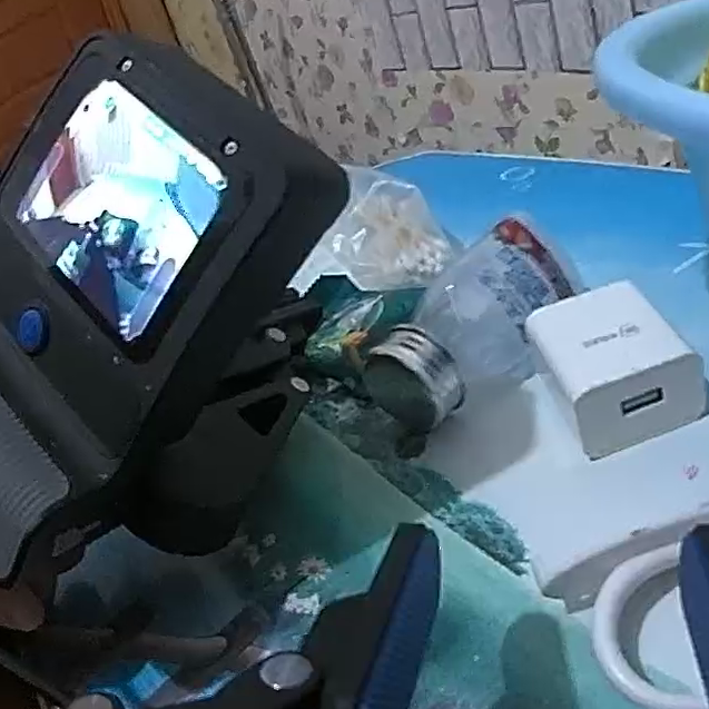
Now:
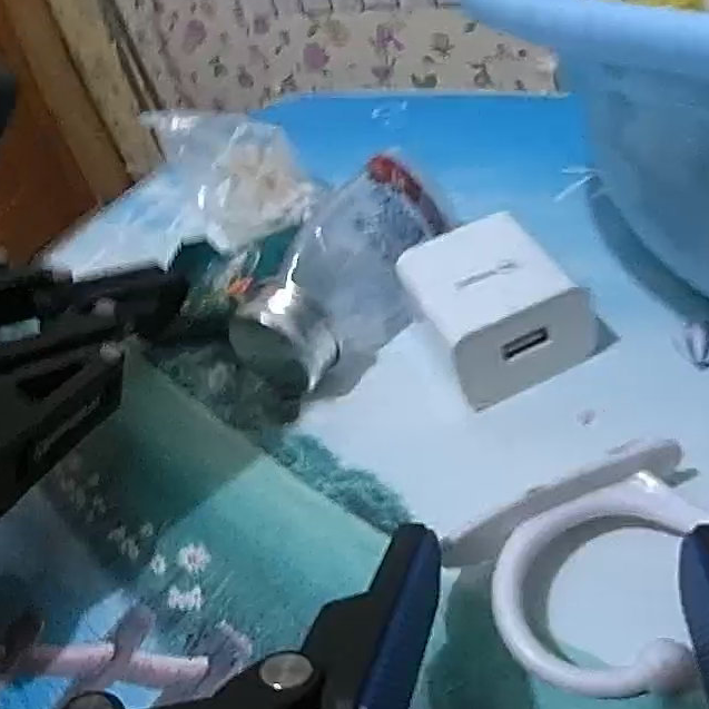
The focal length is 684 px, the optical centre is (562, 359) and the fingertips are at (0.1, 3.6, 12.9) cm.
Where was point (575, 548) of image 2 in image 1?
[668, 588]
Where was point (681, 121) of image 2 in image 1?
out of view
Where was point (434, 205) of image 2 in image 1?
[559, 268]
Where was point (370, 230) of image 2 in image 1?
[496, 287]
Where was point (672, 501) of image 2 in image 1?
out of view
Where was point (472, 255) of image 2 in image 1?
[596, 318]
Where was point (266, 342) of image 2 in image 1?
[396, 381]
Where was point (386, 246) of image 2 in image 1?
[511, 302]
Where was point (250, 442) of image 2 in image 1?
[376, 470]
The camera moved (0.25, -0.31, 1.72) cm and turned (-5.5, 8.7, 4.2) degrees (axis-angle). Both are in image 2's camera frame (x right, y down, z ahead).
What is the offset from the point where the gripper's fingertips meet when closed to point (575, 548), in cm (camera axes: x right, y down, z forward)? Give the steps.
Match in image 1: (668, 588)
Lens distortion: too large to triangulate
Depth ≈ 14.1 cm
Right of the camera = (x - centre x) × depth / focal length = (575 - 562) × 14.1 / 684 = 0.3 cm
Down from the camera = (y - centre y) × depth / focal length = (548 - 359) × 14.1 / 684 = 3.9 cm
From the fingertips = (right, down, depth) - fingertips = (0.3, 3.9, 14.1) - (0.1, 3.6, 12.9) = (0.2, 0.3, 1.2) cm
Between the fingers? maybe
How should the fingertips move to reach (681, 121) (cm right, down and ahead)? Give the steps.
Match in image 1: out of view, so can't triangulate
Depth ≈ 12.0 cm
Right of the camera ≈ 2.2 cm
Down from the camera ≈ -4.4 cm
From the fingertips = (right, down, depth) - fingertips = (2.2, -4.4, 12.0) - (0.1, 3.6, 12.9) = (2.1, -8.0, -0.9) cm
Between the fingers? no
